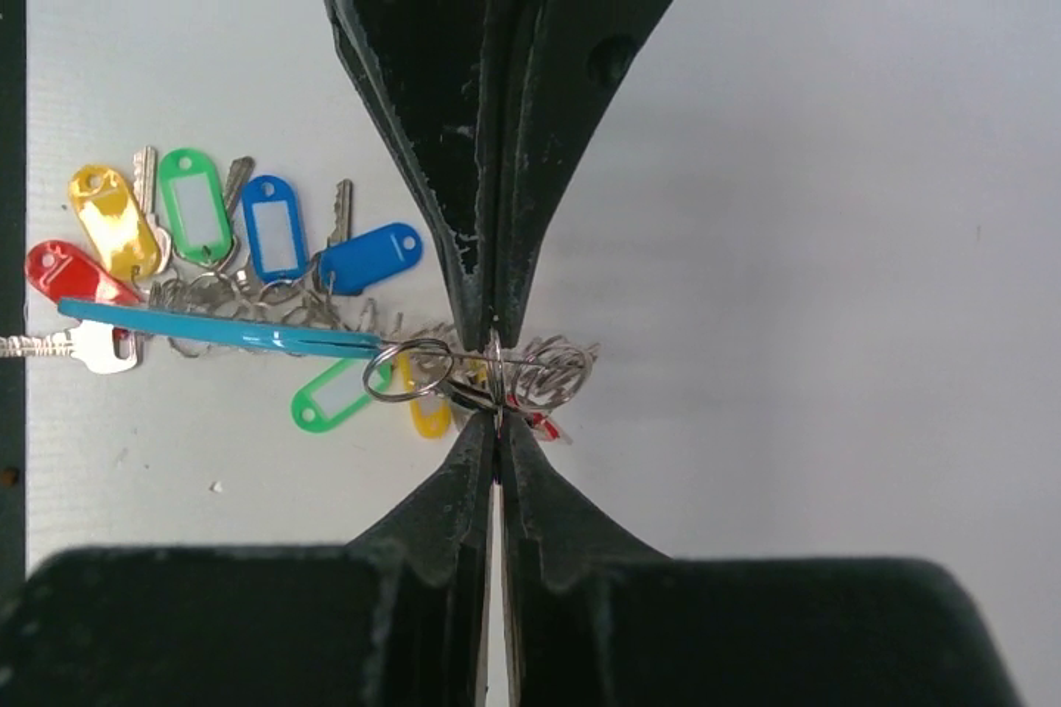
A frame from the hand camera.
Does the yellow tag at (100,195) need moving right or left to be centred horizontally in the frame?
right
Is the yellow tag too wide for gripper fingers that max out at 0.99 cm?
Yes
